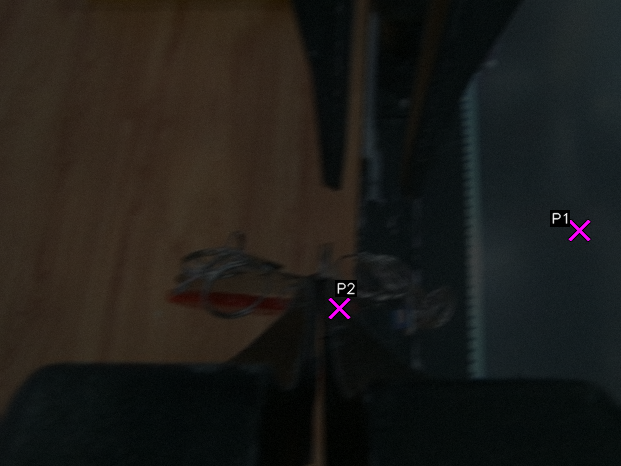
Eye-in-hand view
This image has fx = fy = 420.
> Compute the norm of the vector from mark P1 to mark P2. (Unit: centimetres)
42.7 cm
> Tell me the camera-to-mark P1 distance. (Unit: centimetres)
43.5 cm
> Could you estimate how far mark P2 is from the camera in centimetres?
11.1 cm
